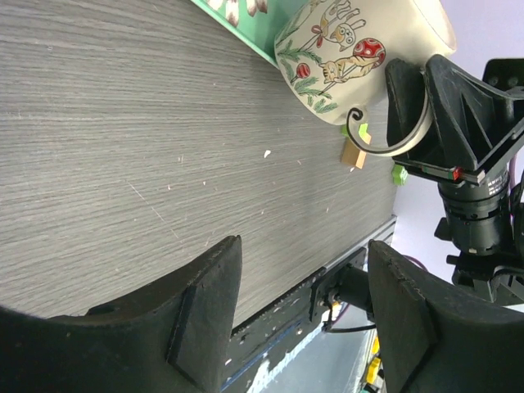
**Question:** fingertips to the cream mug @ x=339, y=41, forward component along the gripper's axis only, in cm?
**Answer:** 16.3 centimeters

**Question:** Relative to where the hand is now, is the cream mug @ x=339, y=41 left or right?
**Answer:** right

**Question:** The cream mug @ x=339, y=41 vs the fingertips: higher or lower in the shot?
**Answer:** higher

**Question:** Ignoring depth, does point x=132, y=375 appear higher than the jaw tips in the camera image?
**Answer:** no

